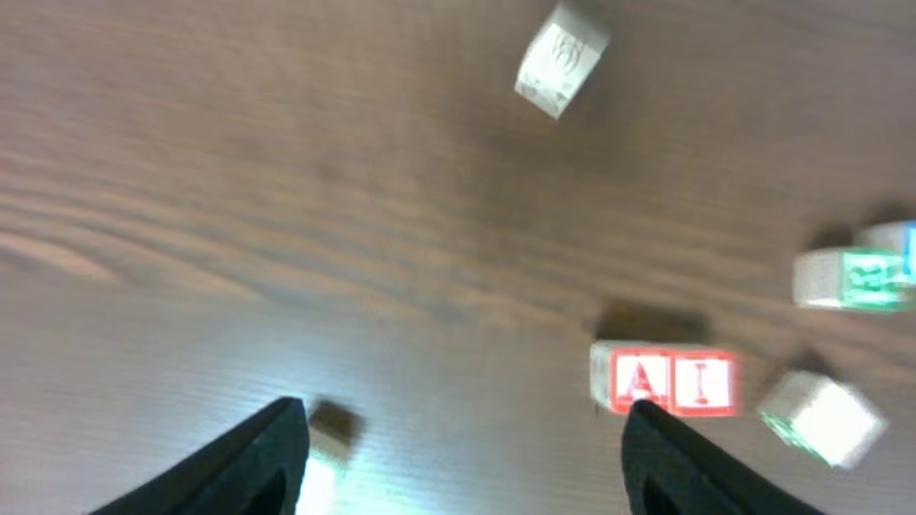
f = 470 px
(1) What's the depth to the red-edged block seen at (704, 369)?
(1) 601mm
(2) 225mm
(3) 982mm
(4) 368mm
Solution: (2)
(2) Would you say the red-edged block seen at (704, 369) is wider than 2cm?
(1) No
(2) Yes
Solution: (2)
